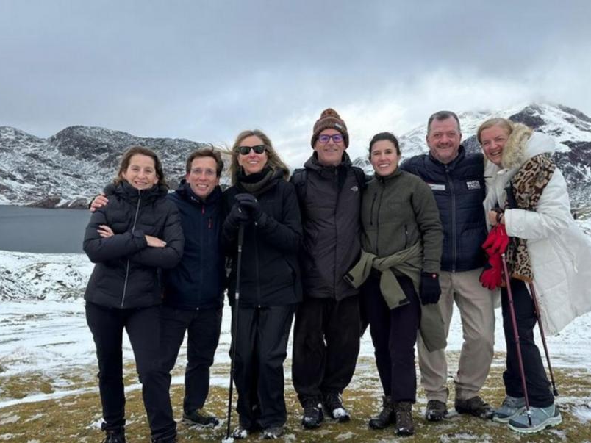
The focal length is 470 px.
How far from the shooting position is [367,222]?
6.26m

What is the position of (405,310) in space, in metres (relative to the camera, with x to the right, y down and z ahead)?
(1.38, 1.12, 5.97)

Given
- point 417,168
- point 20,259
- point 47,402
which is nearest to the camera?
point 417,168

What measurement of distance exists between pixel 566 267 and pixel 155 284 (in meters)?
5.10

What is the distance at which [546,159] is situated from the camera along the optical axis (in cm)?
593

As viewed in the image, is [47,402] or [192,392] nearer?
[192,392]

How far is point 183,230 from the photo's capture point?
6089 millimetres

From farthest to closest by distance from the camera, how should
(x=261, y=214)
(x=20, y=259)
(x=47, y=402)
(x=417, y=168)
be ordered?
(x=20, y=259)
(x=47, y=402)
(x=417, y=168)
(x=261, y=214)

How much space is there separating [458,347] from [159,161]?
15030 mm

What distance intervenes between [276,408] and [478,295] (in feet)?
10.0

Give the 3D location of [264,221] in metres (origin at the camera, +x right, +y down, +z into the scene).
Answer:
(-0.38, 0.00, 5.65)

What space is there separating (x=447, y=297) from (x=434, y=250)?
99cm

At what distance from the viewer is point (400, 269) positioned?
5.97m

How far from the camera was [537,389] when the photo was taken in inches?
233

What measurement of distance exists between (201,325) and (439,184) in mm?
3758

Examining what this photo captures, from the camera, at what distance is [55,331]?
20928 mm

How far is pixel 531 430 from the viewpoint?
5651mm

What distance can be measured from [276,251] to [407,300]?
175cm

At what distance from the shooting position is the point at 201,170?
614 centimetres

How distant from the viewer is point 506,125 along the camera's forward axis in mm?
6271

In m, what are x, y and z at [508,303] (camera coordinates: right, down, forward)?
(2.76, 1.07, 6.21)

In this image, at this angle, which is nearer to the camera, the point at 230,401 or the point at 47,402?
the point at 230,401

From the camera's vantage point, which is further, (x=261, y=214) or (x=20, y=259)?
(x=20, y=259)
